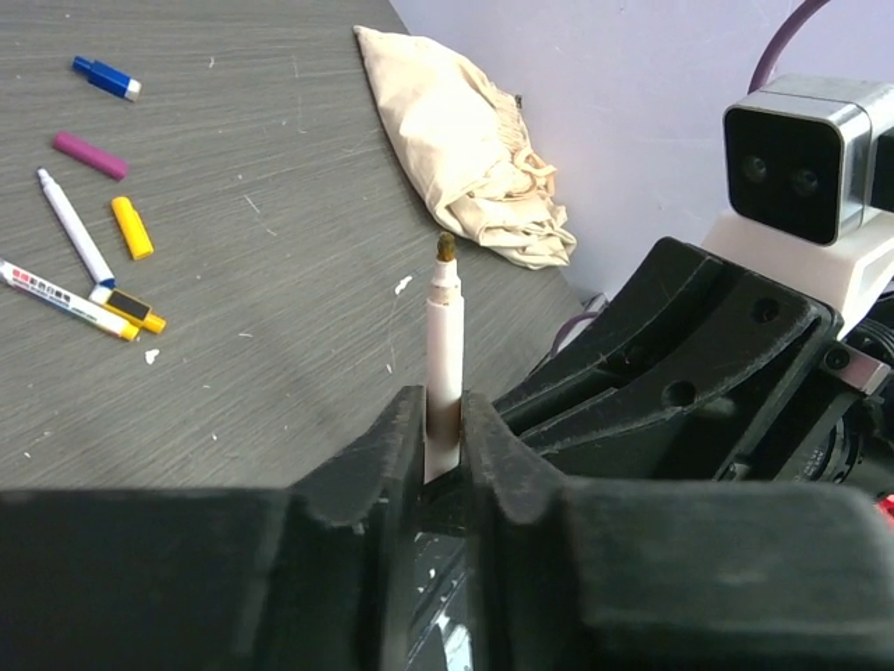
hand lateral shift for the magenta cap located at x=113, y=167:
21.7 cm left
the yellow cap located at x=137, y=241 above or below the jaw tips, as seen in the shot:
above
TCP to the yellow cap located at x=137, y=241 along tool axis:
18.5 cm
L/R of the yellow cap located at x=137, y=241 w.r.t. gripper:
left
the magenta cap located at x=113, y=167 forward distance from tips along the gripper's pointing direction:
22.8 cm
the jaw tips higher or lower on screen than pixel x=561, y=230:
lower
